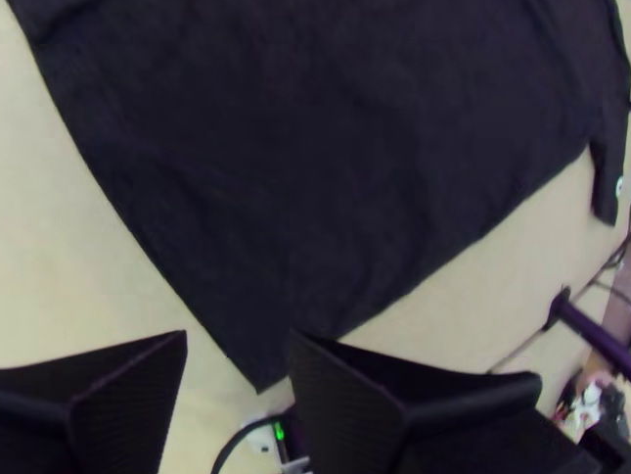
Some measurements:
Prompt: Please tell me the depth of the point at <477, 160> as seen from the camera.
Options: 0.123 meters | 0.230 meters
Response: 0.230 meters

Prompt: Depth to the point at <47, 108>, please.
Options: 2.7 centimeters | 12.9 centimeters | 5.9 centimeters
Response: 12.9 centimeters

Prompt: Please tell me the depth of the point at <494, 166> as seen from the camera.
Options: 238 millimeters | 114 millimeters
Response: 238 millimeters

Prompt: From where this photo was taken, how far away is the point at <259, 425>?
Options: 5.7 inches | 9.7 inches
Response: 9.7 inches

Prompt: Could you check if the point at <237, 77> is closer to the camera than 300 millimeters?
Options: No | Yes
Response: Yes

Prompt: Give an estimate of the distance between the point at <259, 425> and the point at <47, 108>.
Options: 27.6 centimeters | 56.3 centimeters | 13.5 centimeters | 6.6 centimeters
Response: 27.6 centimeters

